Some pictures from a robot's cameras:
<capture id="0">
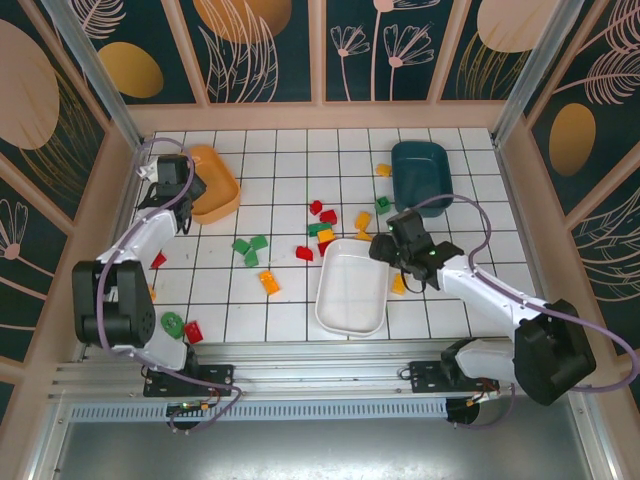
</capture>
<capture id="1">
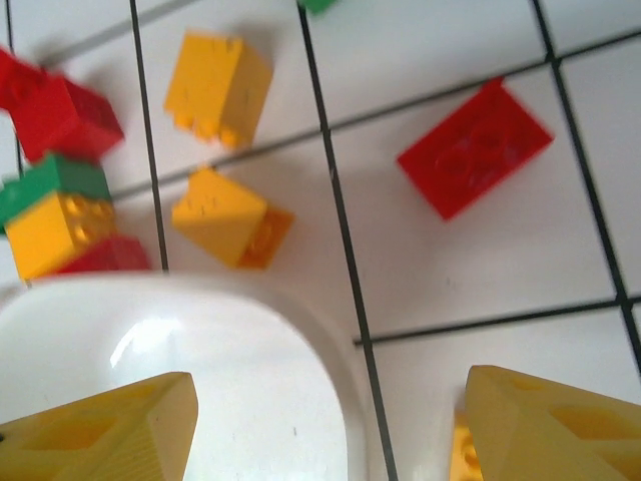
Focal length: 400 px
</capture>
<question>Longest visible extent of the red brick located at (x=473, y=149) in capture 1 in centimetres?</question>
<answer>4.6</answer>
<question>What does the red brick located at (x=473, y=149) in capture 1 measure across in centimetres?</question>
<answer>3.2</answer>
